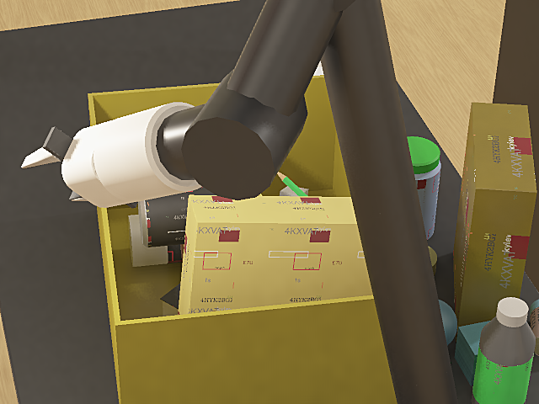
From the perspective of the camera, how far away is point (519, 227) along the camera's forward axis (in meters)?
1.409

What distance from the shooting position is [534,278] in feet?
7.688

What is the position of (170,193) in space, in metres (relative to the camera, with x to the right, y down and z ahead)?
(-0.070, -0.006, 0.974)

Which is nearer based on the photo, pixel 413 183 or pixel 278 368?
pixel 413 183

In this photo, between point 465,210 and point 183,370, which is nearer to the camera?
point 183,370

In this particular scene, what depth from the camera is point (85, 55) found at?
1.983 meters

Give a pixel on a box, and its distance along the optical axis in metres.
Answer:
(493, 210), 1.399 metres

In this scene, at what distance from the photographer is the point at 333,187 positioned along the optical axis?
68.00 inches

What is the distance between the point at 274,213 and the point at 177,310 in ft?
0.659

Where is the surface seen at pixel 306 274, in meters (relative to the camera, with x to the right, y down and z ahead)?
(0.038, 0.073, 1.380)

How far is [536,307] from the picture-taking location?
1519 millimetres

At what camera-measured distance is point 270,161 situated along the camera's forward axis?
87.5 cm

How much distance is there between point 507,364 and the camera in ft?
4.496

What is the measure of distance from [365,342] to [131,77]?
72.9 centimetres

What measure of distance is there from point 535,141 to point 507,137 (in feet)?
2.685

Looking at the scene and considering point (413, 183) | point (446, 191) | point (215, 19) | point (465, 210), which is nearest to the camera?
point (413, 183)

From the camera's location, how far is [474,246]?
1429mm

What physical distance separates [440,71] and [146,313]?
1971 mm
